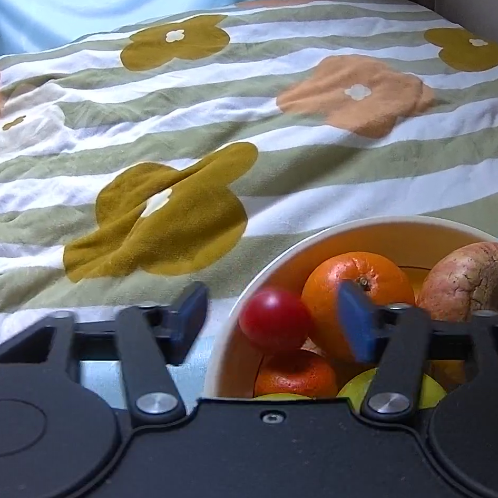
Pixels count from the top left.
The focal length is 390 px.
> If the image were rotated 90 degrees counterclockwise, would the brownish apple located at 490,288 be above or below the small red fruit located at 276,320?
above
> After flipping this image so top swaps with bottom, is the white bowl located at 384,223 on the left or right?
right
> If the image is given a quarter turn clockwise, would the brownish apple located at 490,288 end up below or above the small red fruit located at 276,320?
below
